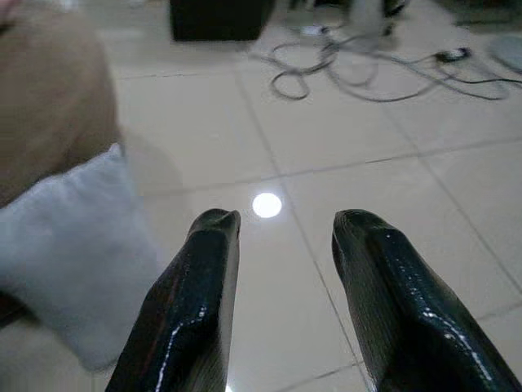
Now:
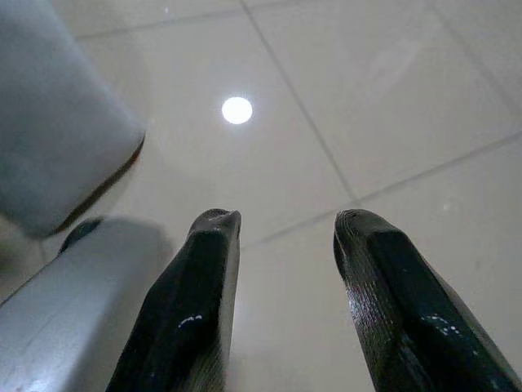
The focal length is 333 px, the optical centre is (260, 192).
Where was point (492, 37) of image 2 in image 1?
[496, 212]
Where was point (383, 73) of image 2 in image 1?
hidden
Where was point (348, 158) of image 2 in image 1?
hidden
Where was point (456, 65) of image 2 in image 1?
[462, 238]
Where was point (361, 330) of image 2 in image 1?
on the gripper
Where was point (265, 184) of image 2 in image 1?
[280, 351]
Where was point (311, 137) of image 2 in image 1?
[325, 304]
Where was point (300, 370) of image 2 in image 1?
out of view
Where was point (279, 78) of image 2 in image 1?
[301, 245]
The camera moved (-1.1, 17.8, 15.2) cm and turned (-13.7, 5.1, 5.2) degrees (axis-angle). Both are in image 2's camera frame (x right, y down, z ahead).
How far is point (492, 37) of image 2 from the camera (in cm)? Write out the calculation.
Match in image 1: (496, 212)
Lens distortion: small
Corrected for the turn = (496, 212) rotated by (13.7, -5.1, -5.2) degrees = (456, 113)
Shift in y = 113 - 37 = 76 px
Pixels from centre = 113 - 192 = -79 px
Depth = (focal length × move down - pixels from centre × move ahead) / shift = (333 × 17.8 - (-79) × 15.2) / 76 = (5927.4 - (-1200.8)) / 76 = 7128.2 / 76 = 93.8 cm
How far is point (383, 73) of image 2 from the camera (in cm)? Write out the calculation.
Match in image 1: hidden, so can't triangulate
Depth ≈ 83.7 cm
